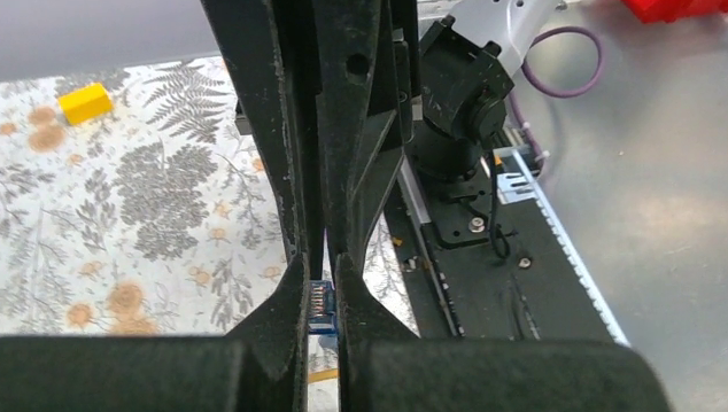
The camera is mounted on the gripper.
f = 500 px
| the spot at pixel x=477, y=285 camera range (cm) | 43.7 |
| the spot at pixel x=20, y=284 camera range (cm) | 42.2 |
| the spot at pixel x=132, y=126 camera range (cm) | 54.1 |
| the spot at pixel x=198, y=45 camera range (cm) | 66.4 |
